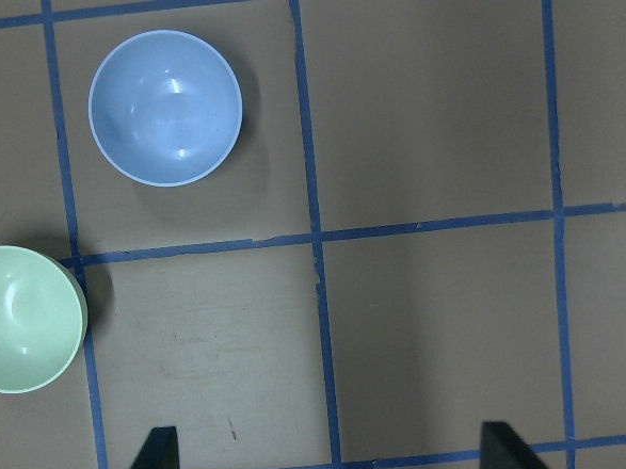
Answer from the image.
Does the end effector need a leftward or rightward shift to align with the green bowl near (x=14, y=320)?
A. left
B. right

A. left

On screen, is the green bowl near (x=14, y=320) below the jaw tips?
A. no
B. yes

A. no

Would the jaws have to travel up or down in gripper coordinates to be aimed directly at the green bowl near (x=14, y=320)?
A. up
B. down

B. down

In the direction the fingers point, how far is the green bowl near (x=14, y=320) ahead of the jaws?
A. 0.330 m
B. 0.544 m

A. 0.330 m

